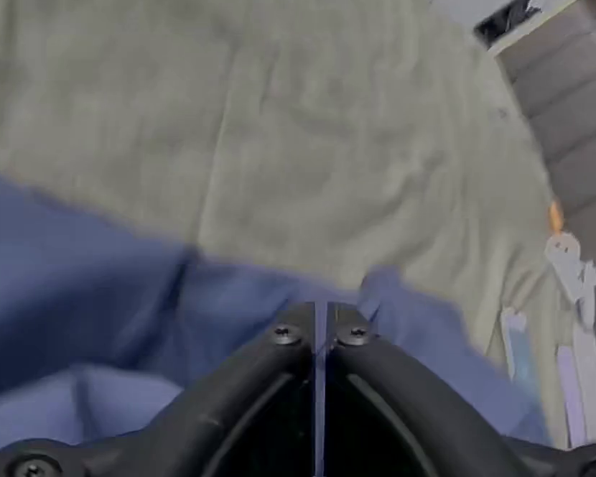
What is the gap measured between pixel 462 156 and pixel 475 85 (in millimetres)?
344

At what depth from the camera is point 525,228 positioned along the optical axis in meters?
0.622

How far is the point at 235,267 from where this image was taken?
0.221m

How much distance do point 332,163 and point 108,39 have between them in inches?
7.44

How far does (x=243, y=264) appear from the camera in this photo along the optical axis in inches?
8.92

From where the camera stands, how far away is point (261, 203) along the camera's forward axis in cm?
25.2

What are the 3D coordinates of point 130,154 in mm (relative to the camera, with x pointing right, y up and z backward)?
(-87, 40, -198)

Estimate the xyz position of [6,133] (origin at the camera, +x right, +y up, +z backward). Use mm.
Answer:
(-133, 38, -152)

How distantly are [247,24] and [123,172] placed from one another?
0.618ft

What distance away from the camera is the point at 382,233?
333 millimetres

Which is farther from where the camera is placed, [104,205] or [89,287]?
[104,205]

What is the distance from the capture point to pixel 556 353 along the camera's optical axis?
526 millimetres

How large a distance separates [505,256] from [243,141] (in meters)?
0.403

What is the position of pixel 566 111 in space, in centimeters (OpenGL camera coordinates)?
(70.0, 29.2, -87.6)

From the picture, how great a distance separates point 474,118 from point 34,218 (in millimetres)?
690

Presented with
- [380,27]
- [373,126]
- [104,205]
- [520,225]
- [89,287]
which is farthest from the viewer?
[520,225]

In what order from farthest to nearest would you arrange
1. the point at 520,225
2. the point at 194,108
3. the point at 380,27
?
the point at 520,225, the point at 380,27, the point at 194,108

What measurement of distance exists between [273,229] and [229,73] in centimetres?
11.6

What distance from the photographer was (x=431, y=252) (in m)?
0.381

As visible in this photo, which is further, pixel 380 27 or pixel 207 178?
pixel 380 27

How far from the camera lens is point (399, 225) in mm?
356

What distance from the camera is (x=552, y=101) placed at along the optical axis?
0.911 meters

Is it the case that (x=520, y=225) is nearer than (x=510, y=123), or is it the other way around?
(x=520, y=225)
